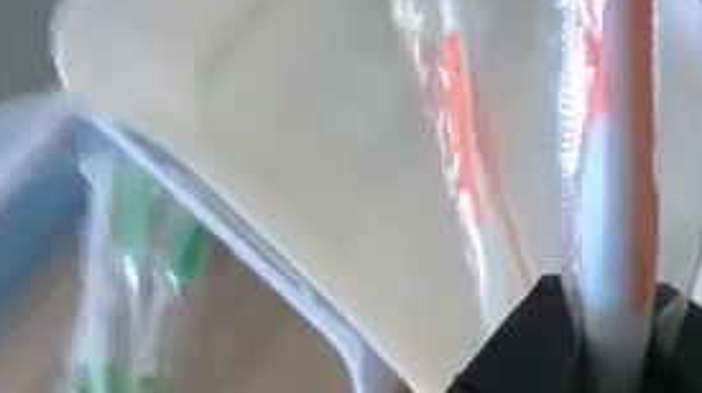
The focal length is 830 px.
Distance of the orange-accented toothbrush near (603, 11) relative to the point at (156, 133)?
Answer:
A straight line from the point at (156, 133) to the orange-accented toothbrush near (603, 11) would be 19.4cm long.
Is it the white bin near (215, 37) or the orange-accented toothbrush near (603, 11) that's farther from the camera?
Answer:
Of the pair the white bin near (215, 37) and the orange-accented toothbrush near (603, 11), the one farther out is the white bin.
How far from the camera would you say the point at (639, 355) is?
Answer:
The point at (639, 355) appears at a camera distance of 8.7cm.
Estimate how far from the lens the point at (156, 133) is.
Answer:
The z-distance from the camera to the point at (156, 133) is 26.4cm.
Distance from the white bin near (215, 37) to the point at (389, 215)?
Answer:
The segment joining the point at (389, 215) and the white bin near (215, 37) has a length of 8.4cm.
